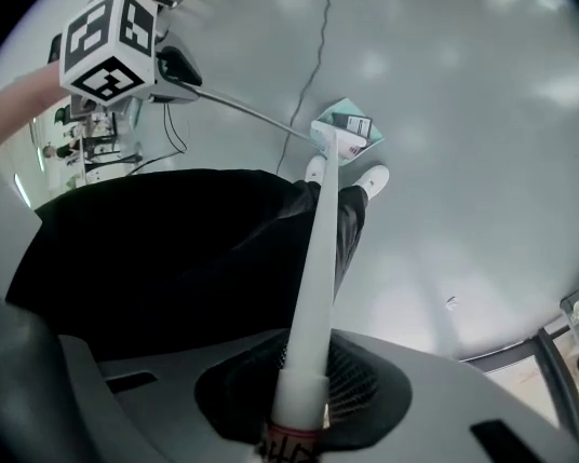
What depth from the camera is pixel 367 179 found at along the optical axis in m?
0.644

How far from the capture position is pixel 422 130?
1.638 feet

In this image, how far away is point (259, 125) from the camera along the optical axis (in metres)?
0.821

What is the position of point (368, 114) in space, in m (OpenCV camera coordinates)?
(0.331, -0.516, 0.587)

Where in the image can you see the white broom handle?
[319, 261]

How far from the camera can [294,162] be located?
83.2 cm

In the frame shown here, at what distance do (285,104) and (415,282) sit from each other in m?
1.173

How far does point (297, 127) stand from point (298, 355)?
89.9cm

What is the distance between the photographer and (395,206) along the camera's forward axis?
26.30 inches

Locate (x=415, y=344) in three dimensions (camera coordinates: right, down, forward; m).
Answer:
(0.922, 0.830, 0.834)

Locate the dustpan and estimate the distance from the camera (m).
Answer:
(352, 127), 0.640 m

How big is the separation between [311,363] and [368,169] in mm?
764

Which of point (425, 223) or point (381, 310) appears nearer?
point (425, 223)

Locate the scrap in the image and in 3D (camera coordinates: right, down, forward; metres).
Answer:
[450, 302], at (0.937, 0.401, 0.636)

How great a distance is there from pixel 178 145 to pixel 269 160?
0.823m

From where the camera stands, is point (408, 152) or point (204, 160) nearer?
point (408, 152)

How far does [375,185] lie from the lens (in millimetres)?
634

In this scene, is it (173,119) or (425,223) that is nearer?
(425,223)

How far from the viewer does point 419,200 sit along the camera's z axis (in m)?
0.603

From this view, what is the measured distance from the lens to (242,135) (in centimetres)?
88.2
